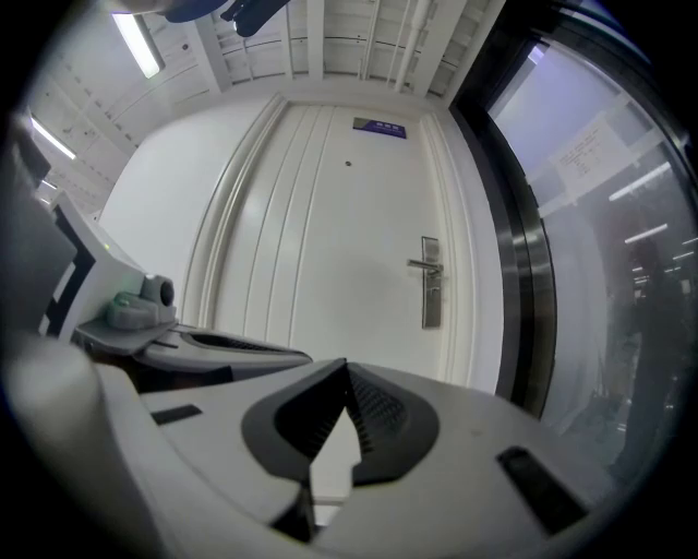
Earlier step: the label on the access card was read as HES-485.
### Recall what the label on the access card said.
It said HES-485.

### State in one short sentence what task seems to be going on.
The gripper seems to be approaching a closed white door, probably to open it.

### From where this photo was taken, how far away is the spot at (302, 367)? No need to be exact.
I'd estimate 9 centimeters.

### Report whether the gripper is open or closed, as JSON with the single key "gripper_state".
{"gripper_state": "closed"}

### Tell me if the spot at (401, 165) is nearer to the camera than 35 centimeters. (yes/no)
no

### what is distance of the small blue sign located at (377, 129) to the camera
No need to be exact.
Its depth is about 66 centimeters.

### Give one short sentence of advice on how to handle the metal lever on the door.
Press down on the free end of the lever and keep it turned while moving the door.

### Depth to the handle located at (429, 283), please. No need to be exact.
Close to 52 centimeters.

